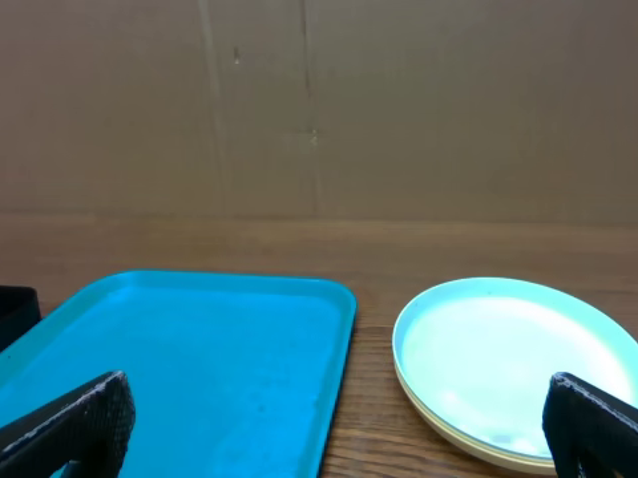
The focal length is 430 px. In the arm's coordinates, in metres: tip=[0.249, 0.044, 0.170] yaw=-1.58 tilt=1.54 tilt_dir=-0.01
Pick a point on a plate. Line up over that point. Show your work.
Plate: pixel (492, 332)
Where the gripper would land: below the image
Offset right in the image: about 0.126 m
Offset up in the image: about 0.232 m
Image right, in the arm's axes = (cos(yaw), sin(yaw)) = (cos(-1.58), sin(-1.58)) = (-0.009, -1.000)
Image up, in the arm's axes = (-sin(yaw), cos(yaw)) = (1.000, -0.009)
Move = offset right * image right + offset up * image up = 0.126 * (-0.009, -1.000) + 0.232 * (1.000, -0.009) = (0.231, -0.128) m
New position = tip + move = (0.249, 0.044) + (0.231, -0.128) = (0.480, -0.084) m
Length of the move = sqrt(0.231^2 + (-0.128)^2) = 0.264 m
Lined up before moving (within 0.02 m)? 0.264 >= 0.02, so no
